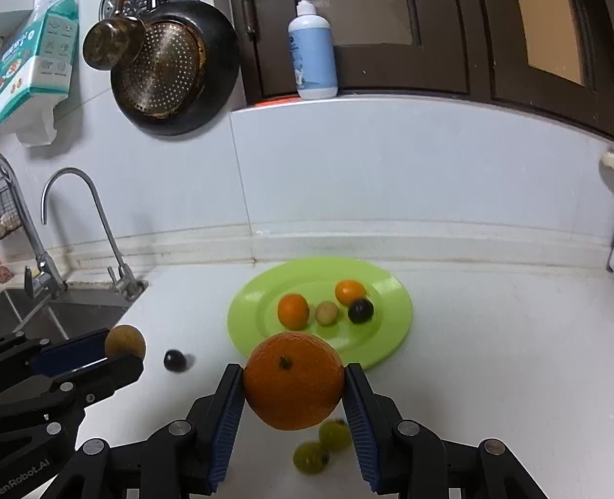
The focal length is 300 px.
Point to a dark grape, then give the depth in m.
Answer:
(175, 360), 0.285 m

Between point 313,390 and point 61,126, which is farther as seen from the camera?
point 61,126

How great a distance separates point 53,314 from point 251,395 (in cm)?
62.2

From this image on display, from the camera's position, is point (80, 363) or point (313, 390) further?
point (80, 363)

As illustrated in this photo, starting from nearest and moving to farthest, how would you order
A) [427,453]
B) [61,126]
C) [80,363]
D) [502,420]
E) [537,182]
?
[427,453] < [80,363] < [502,420] < [537,182] < [61,126]

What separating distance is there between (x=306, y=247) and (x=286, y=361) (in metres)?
0.379

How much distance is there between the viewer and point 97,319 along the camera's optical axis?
42.3 centimetres

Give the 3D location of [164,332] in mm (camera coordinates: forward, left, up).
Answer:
(357, 190, -106)

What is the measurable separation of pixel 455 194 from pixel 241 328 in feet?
1.173

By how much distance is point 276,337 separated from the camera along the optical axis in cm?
11.3

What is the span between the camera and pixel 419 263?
45.0 cm

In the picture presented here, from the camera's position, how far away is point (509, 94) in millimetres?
369

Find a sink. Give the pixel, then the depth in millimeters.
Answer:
(46, 316), 452 millimeters

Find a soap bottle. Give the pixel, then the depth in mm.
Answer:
(312, 48), 349 mm

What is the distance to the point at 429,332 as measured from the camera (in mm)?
318

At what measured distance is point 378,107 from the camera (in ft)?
1.223

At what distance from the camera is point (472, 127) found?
1.180ft

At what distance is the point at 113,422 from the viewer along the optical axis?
228mm

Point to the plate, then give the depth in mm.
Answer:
(391, 341), 289 mm

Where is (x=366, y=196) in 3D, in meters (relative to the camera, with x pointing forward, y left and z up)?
(0.439, -0.088, 0.079)

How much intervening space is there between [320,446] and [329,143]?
0.370m

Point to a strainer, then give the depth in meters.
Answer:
(162, 73), 0.337 meters
